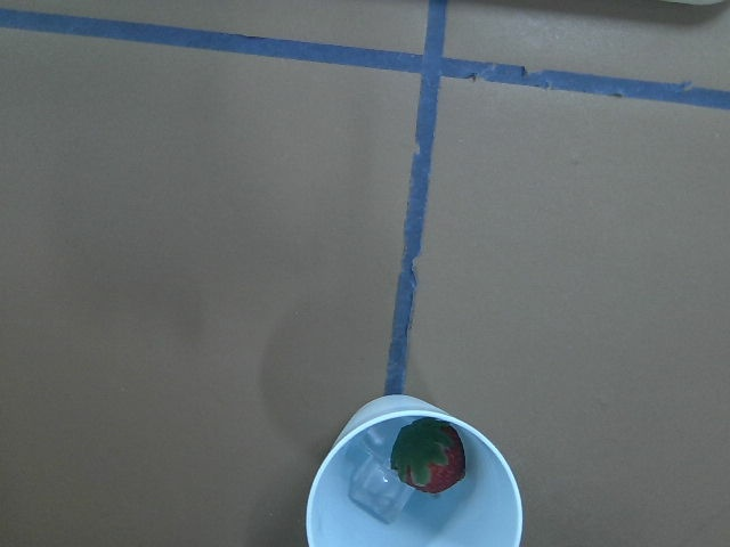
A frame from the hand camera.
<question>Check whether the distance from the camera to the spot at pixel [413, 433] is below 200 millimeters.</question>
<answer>nope</answer>
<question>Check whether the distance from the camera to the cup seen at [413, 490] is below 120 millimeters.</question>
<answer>nope</answer>
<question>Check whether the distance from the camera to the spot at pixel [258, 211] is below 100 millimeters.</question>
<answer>nope</answer>
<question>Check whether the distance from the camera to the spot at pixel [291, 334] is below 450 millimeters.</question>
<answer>yep</answer>
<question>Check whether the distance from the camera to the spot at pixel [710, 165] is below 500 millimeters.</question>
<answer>yep</answer>
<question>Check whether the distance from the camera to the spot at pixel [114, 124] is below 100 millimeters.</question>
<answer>nope</answer>
